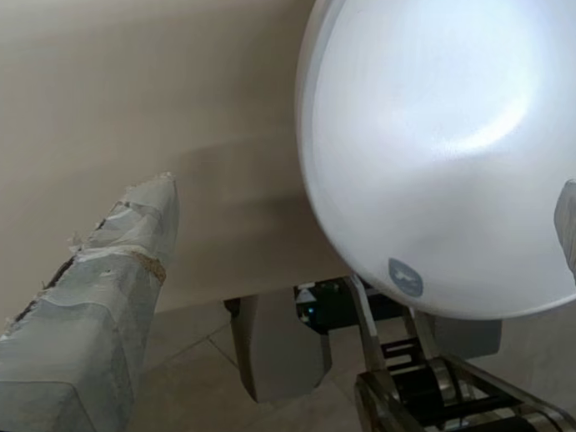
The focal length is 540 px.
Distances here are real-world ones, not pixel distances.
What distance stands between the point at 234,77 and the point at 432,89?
6.4 cm

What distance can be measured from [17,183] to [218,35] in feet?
0.270

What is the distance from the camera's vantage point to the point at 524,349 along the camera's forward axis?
1558mm

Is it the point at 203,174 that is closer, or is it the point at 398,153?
the point at 398,153

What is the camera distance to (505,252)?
15.7 cm

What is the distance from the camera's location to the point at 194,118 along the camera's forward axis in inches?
7.25

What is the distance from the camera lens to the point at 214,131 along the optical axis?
7.38 inches

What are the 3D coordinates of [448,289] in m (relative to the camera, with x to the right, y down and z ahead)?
(0.044, 0.020, 0.147)

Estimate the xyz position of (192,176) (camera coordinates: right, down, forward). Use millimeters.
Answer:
(-33, -14, 193)

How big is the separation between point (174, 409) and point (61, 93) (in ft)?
4.651

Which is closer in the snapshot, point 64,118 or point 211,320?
point 64,118

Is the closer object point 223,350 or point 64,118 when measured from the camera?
point 64,118

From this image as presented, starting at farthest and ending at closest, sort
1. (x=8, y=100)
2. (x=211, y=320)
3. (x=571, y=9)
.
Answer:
(x=211, y=320), (x=8, y=100), (x=571, y=9)

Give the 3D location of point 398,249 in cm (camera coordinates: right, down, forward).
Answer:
(3.0, 0.9, 14.8)

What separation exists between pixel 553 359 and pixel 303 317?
967 mm

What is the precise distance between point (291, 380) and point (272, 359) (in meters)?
0.078

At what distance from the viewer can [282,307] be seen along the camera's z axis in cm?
103.0

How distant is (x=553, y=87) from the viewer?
0.525 feet

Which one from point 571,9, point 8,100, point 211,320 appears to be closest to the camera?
point 571,9

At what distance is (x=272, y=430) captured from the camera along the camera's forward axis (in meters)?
1.550

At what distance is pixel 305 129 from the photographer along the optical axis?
11.9cm

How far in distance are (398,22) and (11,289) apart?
16.1cm

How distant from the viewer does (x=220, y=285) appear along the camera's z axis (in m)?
0.215
